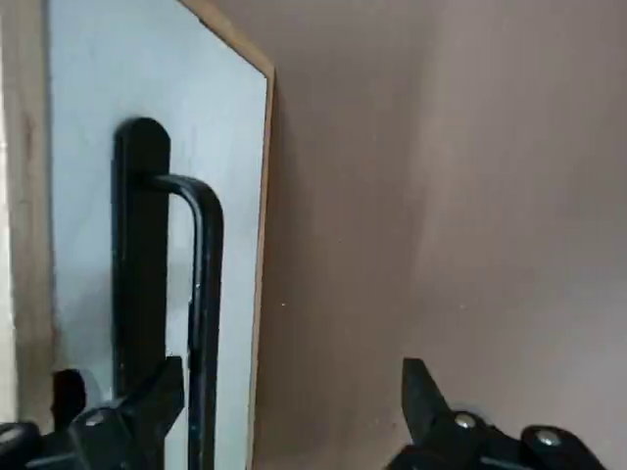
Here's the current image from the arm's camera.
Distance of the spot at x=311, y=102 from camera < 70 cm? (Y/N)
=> Y
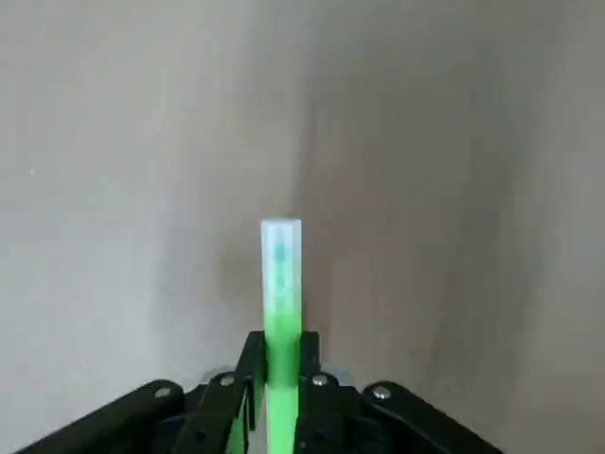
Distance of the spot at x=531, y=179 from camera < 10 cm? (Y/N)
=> N
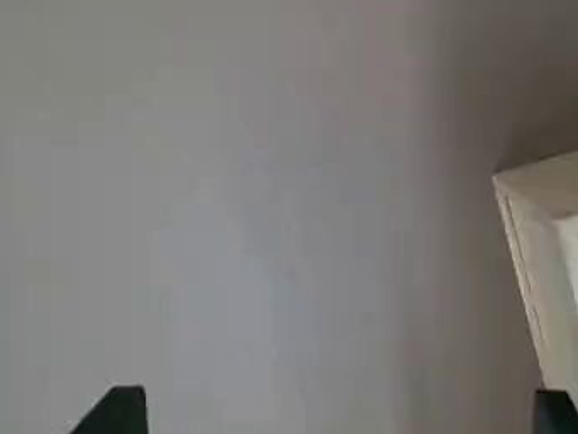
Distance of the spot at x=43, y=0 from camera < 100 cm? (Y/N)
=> Y
